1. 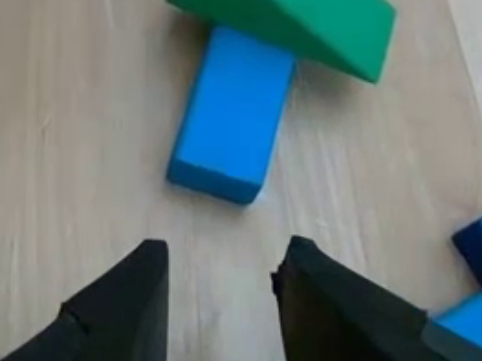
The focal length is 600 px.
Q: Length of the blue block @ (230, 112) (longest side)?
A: Approximately 4.6 centimetres
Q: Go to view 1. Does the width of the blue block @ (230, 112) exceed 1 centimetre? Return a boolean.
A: True
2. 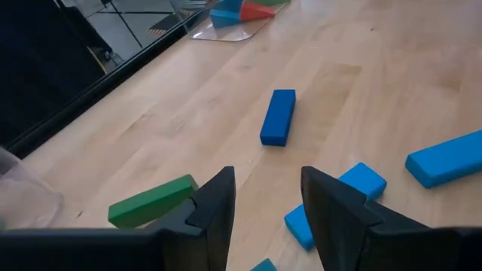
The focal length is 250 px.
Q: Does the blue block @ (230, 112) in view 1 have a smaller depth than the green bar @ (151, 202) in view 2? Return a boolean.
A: True
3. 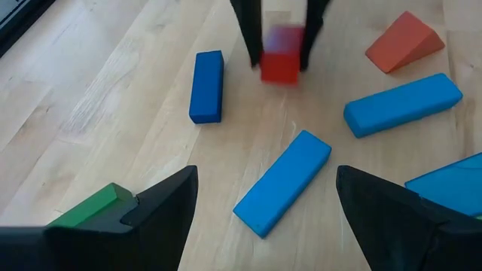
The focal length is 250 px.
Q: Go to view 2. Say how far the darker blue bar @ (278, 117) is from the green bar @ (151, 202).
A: Approximately 14.2 centimetres
